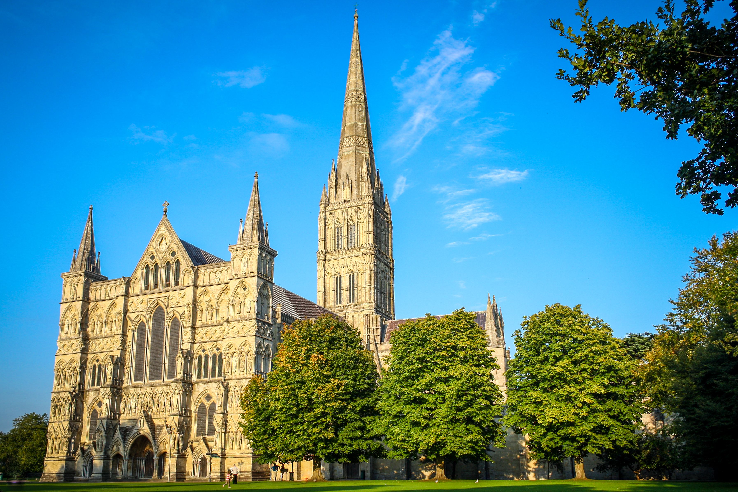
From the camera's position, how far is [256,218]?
2219 inches

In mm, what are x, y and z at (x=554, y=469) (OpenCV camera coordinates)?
(15224, 18330, 53438)

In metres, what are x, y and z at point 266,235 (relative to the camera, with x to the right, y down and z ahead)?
(-8.97, -0.91, 56.78)

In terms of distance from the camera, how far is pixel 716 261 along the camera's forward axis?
136 feet

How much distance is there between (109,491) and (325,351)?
1751 cm

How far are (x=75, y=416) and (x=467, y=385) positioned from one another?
118 feet

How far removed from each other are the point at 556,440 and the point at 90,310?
43.9 m

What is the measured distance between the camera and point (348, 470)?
57625mm

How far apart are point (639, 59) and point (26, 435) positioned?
263 feet

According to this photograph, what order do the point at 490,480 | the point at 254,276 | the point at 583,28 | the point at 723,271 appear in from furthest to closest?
1. the point at 254,276
2. the point at 490,480
3. the point at 723,271
4. the point at 583,28

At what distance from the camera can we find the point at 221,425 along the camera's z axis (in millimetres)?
51625

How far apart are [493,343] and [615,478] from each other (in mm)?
24758

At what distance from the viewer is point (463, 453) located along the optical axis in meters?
41.6

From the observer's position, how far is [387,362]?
49375 millimetres

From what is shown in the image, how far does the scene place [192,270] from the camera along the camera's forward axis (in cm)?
5778

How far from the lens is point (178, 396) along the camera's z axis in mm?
53312

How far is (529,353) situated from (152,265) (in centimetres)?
3515

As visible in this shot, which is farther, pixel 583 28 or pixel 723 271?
pixel 723 271

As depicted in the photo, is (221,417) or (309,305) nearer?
(221,417)

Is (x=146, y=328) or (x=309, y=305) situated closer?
(x=146, y=328)

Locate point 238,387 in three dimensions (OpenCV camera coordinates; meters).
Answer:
(-10.60, 11.51, 52.88)

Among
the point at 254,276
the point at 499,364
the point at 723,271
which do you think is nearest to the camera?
the point at 723,271

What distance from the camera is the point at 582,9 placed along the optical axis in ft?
58.9
